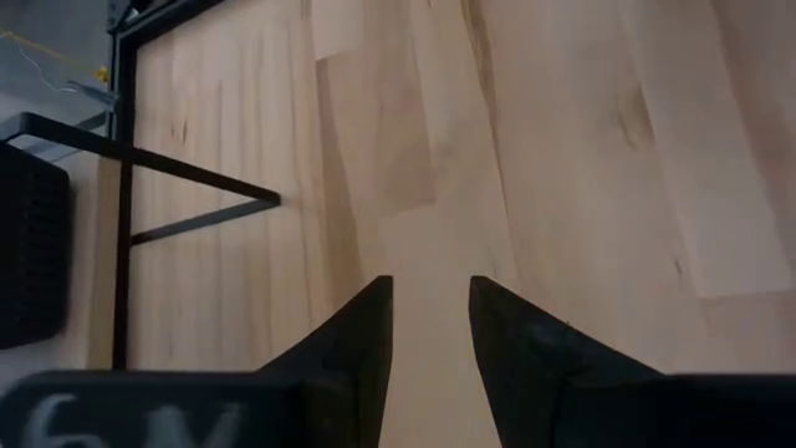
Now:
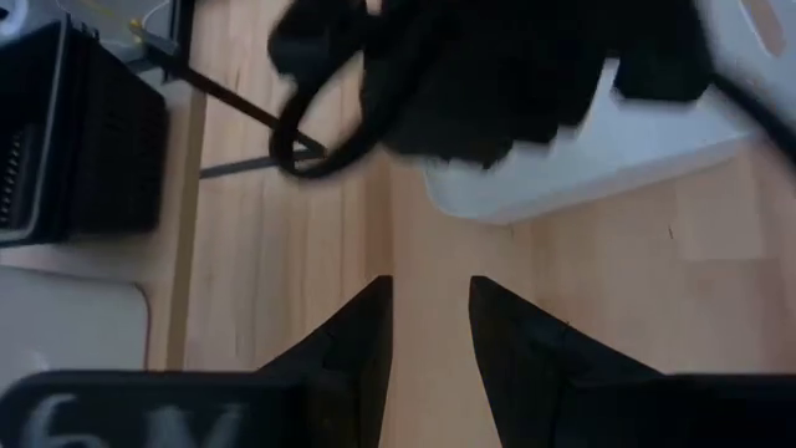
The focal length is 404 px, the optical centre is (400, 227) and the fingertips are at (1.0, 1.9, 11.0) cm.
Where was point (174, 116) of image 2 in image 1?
[81, 192]
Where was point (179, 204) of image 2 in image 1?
[87, 295]
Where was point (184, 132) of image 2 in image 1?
[93, 208]
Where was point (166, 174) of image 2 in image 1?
[71, 261]
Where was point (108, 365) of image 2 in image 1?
out of view
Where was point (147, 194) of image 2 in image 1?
[44, 290]
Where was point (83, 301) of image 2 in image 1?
out of view
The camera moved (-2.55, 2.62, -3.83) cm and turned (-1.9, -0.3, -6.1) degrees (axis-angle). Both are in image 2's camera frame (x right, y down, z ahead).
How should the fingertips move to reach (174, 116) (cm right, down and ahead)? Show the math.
In image 1: (81, 192)
Lens distortion: small
Without the rotation = (81, 192) rotated by (1.9, 0.3, 6.1) degrees = (89, 145)
Shift in x = 89 - 174 = -85 px
Pixels from centre = 89 - 400 = -311 px
Depth = (focal length * move right - pixels from centre * move ahead) / shift = (404 * (-2.55) - (-311) * (-3.83)) / (-85) = (-1030.2 - 1191.13) / (-85) = -2221.33 / (-85) = 26.1 cm
Right of the camera ≈ -14.8 cm
Down from the camera ≈ -7.2 cm
From the fingertips = (right, down, depth) - fingertips = (-14.8, -7.2, 26.1) - (1.0, 1.9, 11.0) = (-15.8, -9.1, 15.1) cm
Would the fingertips close on that exact spot? no
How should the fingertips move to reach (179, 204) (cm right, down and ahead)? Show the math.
In image 1: (87, 295)
Lens distortion: small
Without the rotation = (87, 295) rotated by (1.9, 0.3, 6.1) degrees = (87, 248)
Shift in x = 87 - 179 = -92 px
Pixels from centre = 87 - 400 = -313 px
Depth = (focal length * move right - pixels from centre * move ahead) / shift = (404 * (-2.55) - (-313) * (-3.83)) / (-92) = (-1030.2 - 1198.79) / (-92) = -2228.99 / (-92) = 24.2 cm
Right of the camera ≈ -13.4 cm
Down from the camera ≈ -1.4 cm
From the fingertips = (right, down, depth) - fingertips = (-13.4, -1.4, 24.2) - (1.0, 1.9, 11.0) = (-14.4, -3.3, 13.2) cm
Would the fingertips close on that exact spot? no
